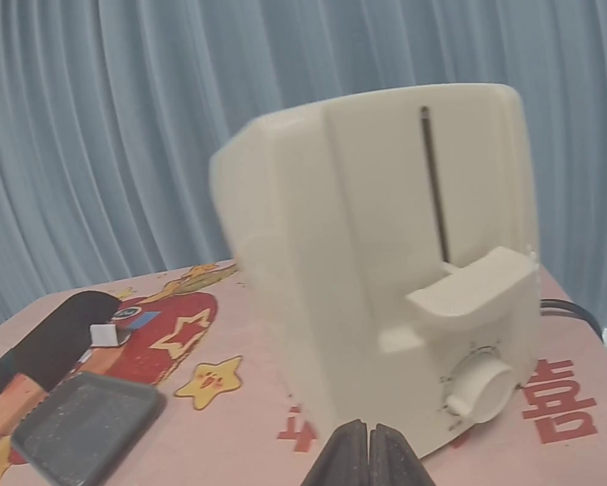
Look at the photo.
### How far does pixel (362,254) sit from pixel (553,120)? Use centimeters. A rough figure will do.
93

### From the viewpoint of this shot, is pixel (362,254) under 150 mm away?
yes

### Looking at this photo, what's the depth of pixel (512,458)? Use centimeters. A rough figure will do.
10

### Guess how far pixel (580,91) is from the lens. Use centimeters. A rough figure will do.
61

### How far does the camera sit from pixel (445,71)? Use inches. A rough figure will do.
30

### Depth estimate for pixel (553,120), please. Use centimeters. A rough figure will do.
66

